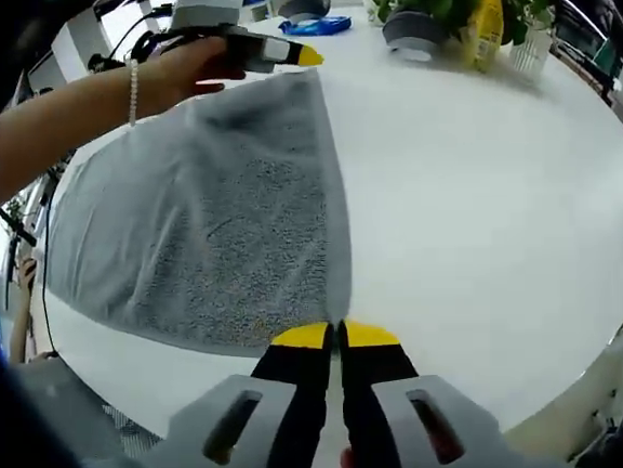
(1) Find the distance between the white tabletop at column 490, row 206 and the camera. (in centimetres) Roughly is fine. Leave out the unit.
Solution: 14
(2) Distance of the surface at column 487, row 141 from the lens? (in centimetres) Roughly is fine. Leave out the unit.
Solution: 16
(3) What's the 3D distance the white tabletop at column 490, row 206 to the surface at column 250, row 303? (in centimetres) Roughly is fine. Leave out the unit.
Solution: 19
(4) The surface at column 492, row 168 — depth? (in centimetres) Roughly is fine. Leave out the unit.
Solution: 15
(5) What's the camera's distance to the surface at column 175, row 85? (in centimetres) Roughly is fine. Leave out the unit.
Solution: 13
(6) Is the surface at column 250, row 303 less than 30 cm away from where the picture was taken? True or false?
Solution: true
